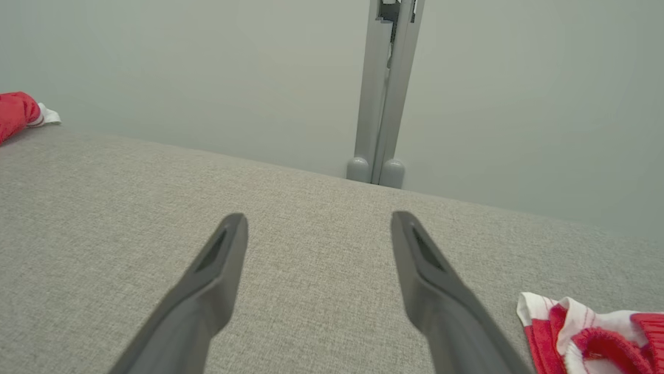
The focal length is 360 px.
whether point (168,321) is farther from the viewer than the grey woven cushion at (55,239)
no
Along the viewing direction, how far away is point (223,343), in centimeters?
That's 18.8 centimeters.
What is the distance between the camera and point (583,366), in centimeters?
Its depth is about 18.1 centimeters.
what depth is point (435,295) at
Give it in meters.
Its depth is about 0.081 meters.
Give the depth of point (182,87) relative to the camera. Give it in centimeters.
About 65.4 centimeters from the camera.
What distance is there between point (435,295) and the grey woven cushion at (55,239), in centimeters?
roughly 27.1 centimeters
